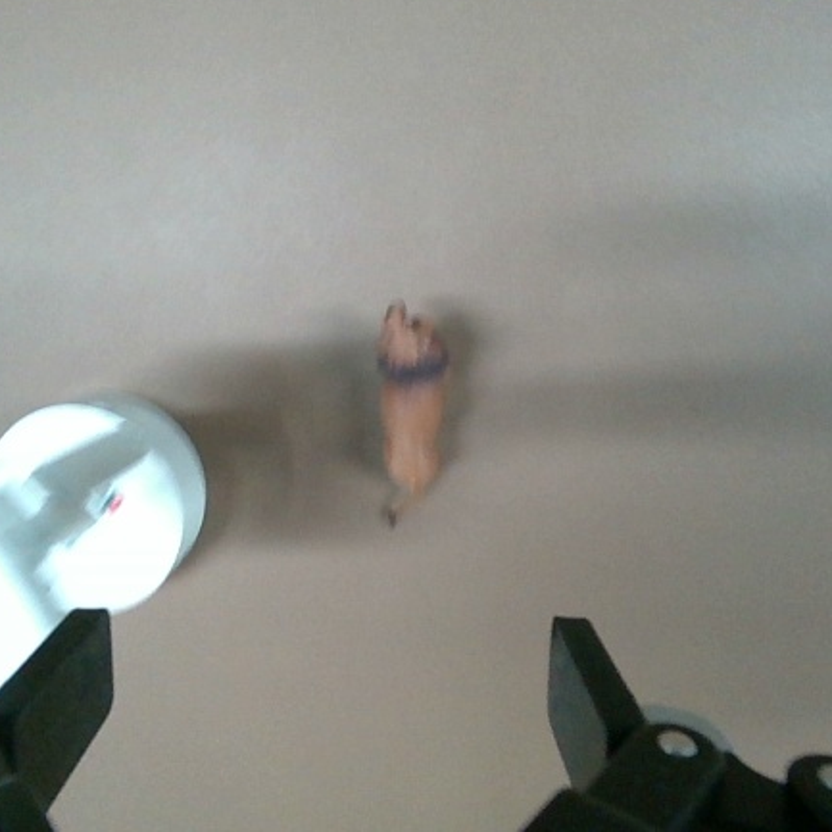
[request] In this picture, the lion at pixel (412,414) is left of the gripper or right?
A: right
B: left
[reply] A
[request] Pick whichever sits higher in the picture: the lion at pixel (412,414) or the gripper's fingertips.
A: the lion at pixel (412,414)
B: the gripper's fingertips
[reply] A
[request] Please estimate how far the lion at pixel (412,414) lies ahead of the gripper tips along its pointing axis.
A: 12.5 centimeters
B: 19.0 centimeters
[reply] B
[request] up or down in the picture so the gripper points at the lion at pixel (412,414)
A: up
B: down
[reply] A
